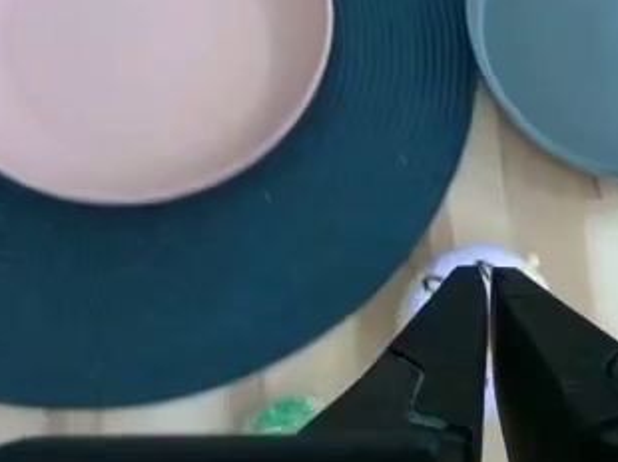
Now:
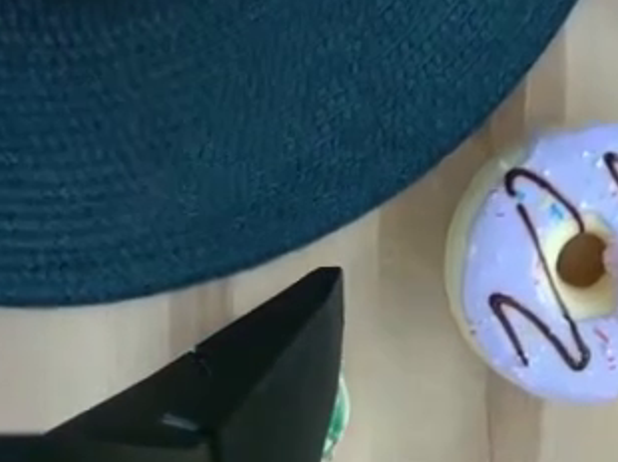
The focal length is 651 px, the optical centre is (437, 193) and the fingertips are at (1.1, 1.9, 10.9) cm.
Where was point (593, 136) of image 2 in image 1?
[470, 251]
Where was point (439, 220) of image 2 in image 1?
[389, 316]
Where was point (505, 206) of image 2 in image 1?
[425, 296]
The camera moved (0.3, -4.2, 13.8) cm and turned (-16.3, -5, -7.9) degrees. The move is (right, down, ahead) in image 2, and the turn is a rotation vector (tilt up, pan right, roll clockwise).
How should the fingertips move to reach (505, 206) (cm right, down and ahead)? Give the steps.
Match in image 1: (425, 296)
Lens distortion: small
Corrected for the turn = (425, 296) rotated by (16.3, 5, 7.9) degrees = (481, 111)
Parallax in y = 111 - 206 = -95 px
Pixels from centre = 111 - 193 = -82 px
Depth = (focal length × move down - pixels from centre × move ahead) / parallax = (651 × (-4.2) - (-82) × 13.8) / (-95) = (-2734.2 - (-1131.6)) / (-95) = -1602.6 / (-95) = 16.9 cm
Right of the camera = (x - centre x) × depth / focal length = (505 - 437) × 16.9 / 651 = 1.8 cm
Down from the camera = (y - centre y) × depth / focal length = (206 - 193) × 16.9 / 651 = 0.3 cm
From the fingertips = (right, down, depth) - fingertips = (1.8, 0.3, 16.9) - (1.1, 1.9, 10.9) = (0.7, -1.6, 6.0) cm
Is that point where the fingertips would close? no
